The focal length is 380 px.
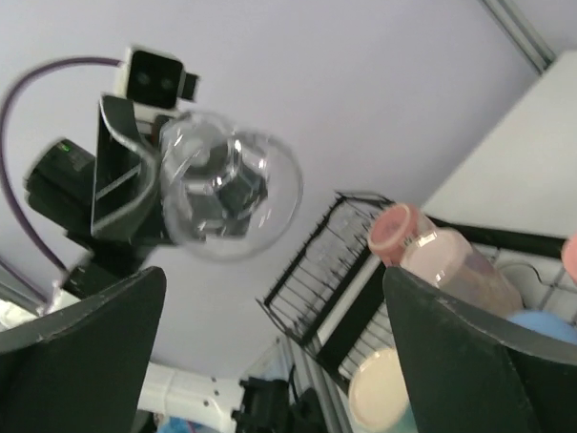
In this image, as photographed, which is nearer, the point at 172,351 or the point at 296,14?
the point at 296,14

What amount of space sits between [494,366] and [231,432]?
51.8 cm

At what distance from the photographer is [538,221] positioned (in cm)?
50.4

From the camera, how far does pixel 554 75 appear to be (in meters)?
0.66

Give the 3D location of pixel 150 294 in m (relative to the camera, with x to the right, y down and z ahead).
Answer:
(-0.049, 0.027, 0.130)

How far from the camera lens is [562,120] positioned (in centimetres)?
58.4

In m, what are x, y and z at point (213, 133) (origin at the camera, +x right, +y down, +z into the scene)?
(-0.035, -0.039, 0.174)

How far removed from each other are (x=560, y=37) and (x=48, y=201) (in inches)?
32.82

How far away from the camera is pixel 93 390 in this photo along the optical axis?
0.297 feet

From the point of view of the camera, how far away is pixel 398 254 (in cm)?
49.2

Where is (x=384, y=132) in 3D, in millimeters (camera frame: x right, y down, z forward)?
(192, -168, 748)

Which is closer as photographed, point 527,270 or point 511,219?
point 527,270

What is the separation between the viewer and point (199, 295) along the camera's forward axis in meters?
0.81

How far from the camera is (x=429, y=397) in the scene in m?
0.11

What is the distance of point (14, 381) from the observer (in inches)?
2.49

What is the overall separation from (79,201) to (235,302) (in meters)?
0.56

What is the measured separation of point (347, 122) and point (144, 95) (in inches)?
19.67

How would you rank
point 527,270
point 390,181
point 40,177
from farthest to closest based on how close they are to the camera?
point 390,181 > point 527,270 > point 40,177

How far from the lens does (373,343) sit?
58.5cm

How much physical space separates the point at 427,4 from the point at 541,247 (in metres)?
0.50

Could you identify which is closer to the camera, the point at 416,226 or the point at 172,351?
the point at 416,226

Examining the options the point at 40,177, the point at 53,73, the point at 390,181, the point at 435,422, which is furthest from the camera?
the point at 390,181

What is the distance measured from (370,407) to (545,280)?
0.857 ft
